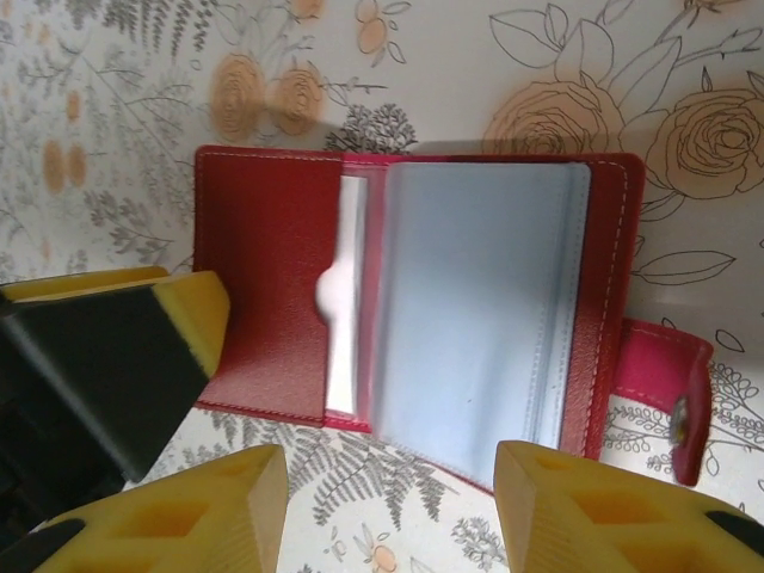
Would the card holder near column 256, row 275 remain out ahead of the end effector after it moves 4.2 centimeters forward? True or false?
True
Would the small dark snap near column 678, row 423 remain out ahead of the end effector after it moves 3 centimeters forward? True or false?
False
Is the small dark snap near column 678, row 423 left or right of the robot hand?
Right
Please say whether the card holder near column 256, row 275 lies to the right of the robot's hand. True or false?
False
